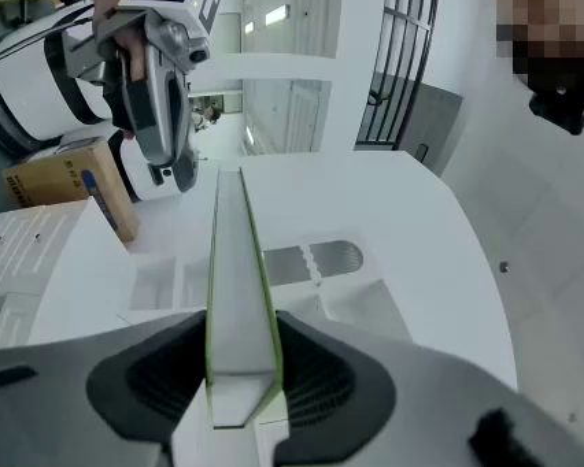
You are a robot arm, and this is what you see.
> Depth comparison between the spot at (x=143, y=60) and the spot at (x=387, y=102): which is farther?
spot at (x=387, y=102)
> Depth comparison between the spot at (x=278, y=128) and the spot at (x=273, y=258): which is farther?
spot at (x=278, y=128)
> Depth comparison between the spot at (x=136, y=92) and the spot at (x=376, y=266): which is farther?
spot at (x=376, y=266)
